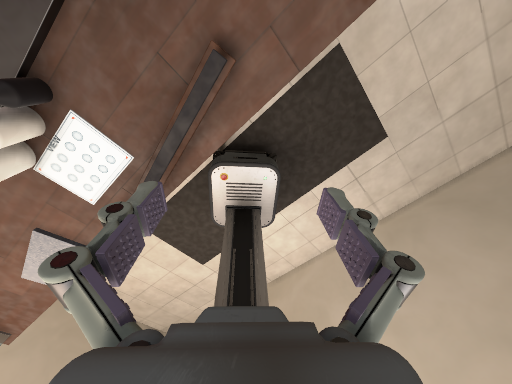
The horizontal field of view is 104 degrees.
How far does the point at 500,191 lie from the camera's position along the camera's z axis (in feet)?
4.127

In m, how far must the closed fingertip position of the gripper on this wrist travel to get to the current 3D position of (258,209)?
1.092

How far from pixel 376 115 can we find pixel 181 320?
2.811 m

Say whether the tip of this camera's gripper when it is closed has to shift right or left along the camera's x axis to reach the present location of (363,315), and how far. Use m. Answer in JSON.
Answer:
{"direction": "right", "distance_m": 0.044}

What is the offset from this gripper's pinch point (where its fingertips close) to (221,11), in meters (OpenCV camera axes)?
(-0.058, -0.349, 0.244)

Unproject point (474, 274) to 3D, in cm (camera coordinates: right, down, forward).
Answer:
(119.9, 45.3, 110.2)

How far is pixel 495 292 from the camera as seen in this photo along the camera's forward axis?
1011mm

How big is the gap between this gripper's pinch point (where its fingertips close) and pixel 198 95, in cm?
35.3

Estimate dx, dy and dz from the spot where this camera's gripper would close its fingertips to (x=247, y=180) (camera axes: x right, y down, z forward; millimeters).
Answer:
(-40, -69, 1002)

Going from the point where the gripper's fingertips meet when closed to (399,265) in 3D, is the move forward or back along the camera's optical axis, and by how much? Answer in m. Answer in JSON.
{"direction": "back", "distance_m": 0.058}

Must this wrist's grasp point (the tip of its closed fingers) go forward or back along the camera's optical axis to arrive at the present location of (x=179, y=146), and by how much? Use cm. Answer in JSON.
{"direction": "forward", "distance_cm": 34.6}

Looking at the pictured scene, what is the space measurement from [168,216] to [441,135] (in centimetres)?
199.1

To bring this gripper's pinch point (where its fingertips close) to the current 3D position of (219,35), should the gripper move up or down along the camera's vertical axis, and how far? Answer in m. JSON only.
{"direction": "up", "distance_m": 0.318}

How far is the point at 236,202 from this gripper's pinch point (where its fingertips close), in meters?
1.085

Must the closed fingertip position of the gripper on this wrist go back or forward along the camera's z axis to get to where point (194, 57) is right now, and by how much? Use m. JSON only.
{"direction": "forward", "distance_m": 0.281}

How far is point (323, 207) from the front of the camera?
13.5 cm

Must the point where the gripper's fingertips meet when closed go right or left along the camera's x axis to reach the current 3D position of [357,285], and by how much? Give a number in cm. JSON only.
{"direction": "right", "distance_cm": 5.7}

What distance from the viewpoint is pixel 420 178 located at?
1.483 m

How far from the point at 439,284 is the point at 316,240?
32.06 inches

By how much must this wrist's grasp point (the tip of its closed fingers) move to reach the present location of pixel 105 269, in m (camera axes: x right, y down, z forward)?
(-0.054, 0.028, -0.056)
